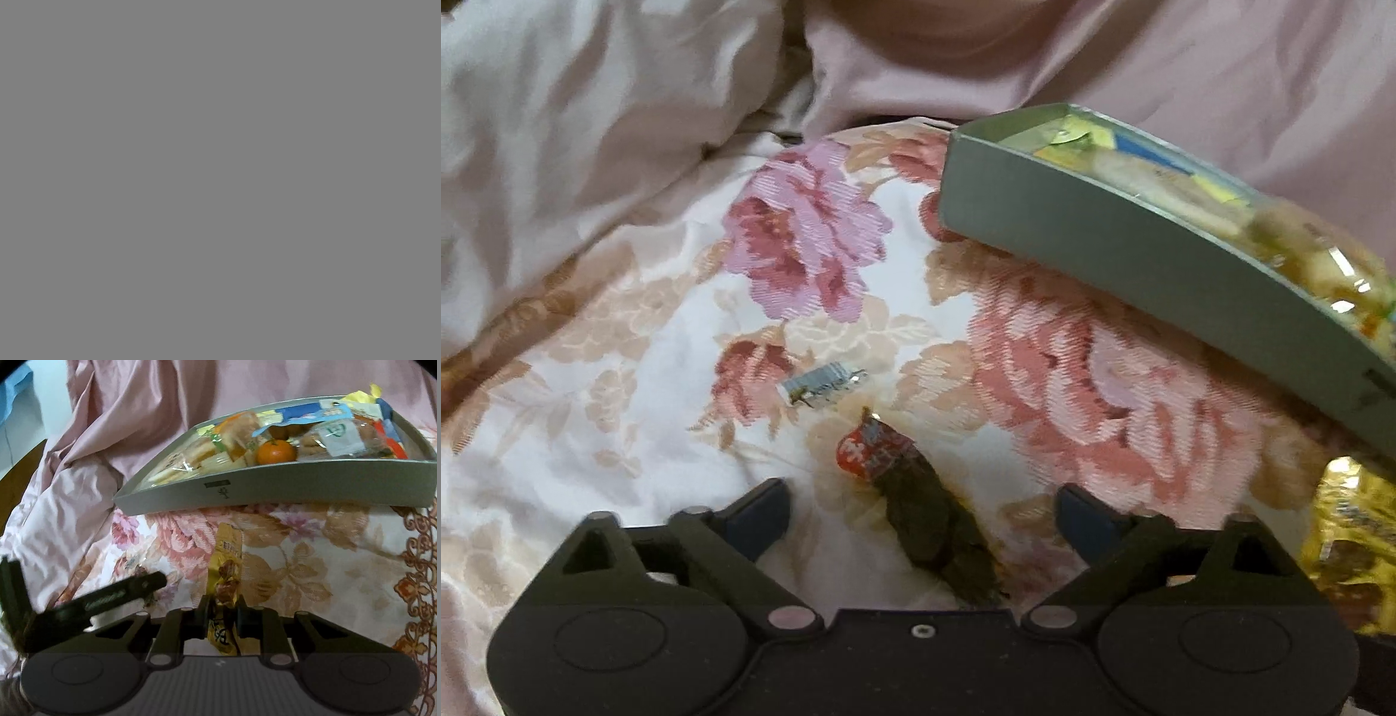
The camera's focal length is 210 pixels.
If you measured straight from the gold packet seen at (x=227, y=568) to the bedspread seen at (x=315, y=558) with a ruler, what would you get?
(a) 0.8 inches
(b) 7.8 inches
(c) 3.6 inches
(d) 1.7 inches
(c) 3.6 inches
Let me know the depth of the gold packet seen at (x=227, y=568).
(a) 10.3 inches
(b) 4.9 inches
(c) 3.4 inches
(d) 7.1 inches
(b) 4.9 inches
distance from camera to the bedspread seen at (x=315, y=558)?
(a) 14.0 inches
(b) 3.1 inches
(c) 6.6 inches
(c) 6.6 inches
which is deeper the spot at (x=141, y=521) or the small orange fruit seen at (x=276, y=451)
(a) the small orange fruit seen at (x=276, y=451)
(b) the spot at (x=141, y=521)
(b) the spot at (x=141, y=521)
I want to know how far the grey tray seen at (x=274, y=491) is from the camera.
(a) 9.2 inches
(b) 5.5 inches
(b) 5.5 inches
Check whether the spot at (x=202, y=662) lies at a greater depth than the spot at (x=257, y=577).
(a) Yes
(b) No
(b) No
